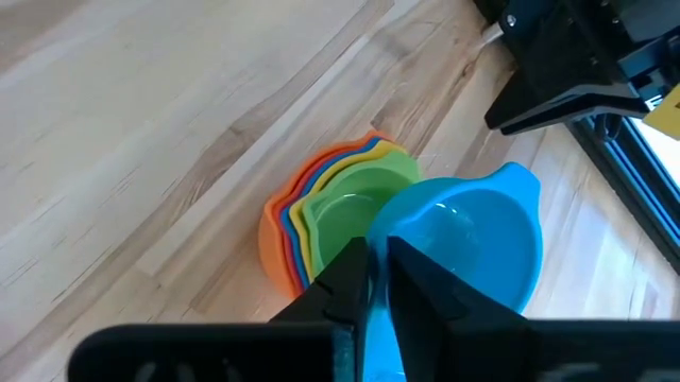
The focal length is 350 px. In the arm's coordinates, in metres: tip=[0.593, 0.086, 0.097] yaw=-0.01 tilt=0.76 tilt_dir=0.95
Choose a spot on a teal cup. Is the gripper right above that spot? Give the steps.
Teal cup: at (468, 244)
Spot straight below the gripper: (282, 261)
Error right in the picture ~ 0.040 m
Error up in the picture ~ 0.003 m
Picture right, in the arm's axes = (cos(yaw), sin(yaw)) = (cos(-0.01), sin(-0.01)) = (1.000, -0.010)
Picture up, in the arm's axes = (-sin(yaw), cos(yaw)) = (0.010, 1.000)
Move = error right * picture right + error up * picture up = 0.040 * (1.000, -0.010) + 0.003 * (0.010, 1.000) = (0.040, 0.003) m
New position = tip + move = (0.593, 0.086) + (0.040, 0.003) = (0.633, 0.089) m
Length of the move = sqrt(0.040**2 + 0.003**2) = 0.040 m
Lined up (within 0.02 m)? 0.040 >= 0.02, so no
